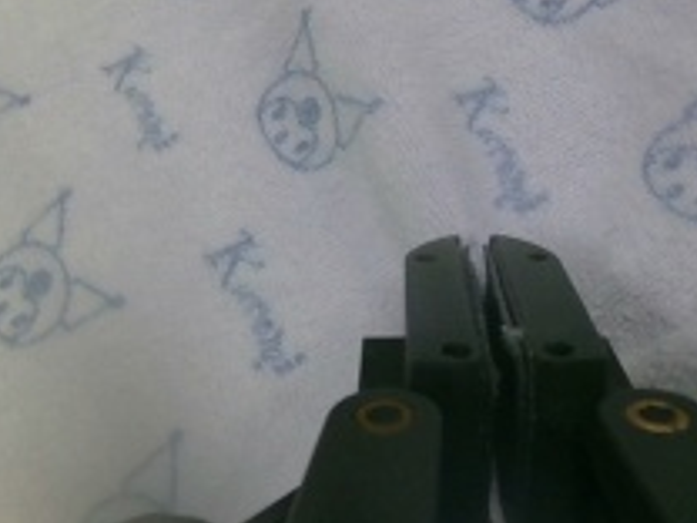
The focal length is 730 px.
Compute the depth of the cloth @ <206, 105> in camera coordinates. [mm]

168 millimeters

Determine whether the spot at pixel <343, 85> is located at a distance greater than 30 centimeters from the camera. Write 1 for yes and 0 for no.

0

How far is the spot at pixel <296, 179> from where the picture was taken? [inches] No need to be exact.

6 inches

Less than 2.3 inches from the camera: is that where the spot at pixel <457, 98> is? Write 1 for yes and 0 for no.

0

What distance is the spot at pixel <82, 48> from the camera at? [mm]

183 millimeters

